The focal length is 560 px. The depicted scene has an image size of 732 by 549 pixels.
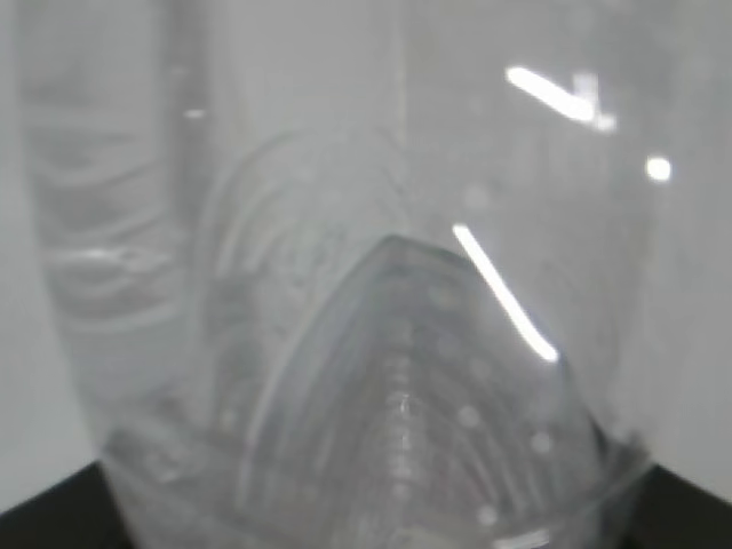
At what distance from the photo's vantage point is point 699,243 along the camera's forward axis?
331 mm

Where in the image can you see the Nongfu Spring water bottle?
(390, 343)

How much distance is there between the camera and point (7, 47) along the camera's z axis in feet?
0.892

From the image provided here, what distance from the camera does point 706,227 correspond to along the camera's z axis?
1.093 feet

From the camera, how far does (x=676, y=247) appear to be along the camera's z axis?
0.329 meters

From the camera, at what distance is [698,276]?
1.069 feet

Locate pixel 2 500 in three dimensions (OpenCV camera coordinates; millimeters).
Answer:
(-193, 130, 297)

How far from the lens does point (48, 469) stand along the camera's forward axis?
12.29 inches

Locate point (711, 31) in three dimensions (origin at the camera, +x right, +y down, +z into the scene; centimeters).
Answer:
(21.8, -14.1, 35.9)

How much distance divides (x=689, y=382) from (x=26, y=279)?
361 mm

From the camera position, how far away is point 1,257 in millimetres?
283

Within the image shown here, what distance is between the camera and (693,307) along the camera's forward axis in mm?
322
